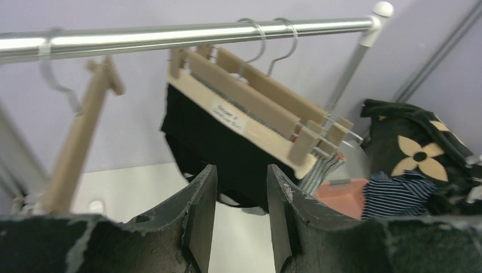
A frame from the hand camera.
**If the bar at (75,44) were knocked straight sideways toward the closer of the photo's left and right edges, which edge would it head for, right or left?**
left

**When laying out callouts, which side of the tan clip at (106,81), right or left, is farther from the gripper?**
left

